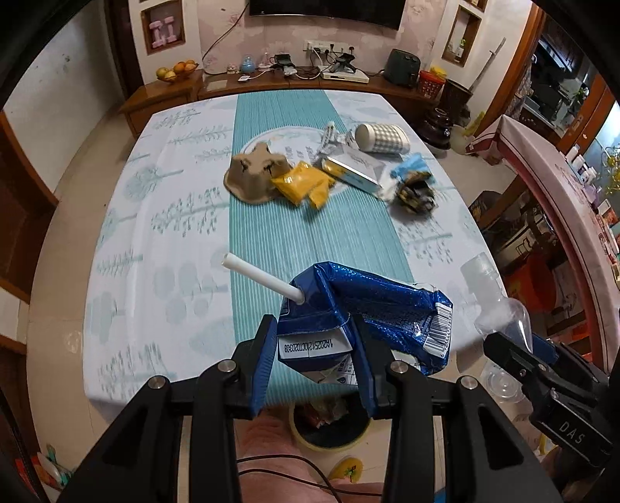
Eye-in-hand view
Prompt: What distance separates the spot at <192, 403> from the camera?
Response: Roughly 2.4 inches.

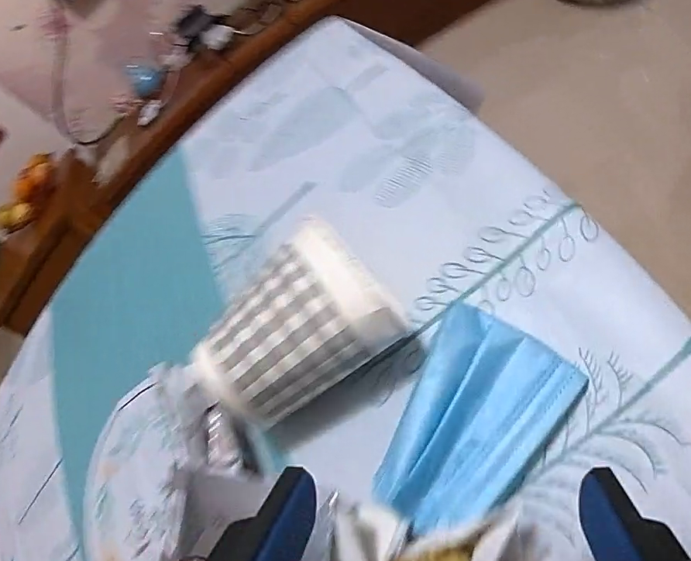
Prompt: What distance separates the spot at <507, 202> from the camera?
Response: Roughly 8.7 inches.

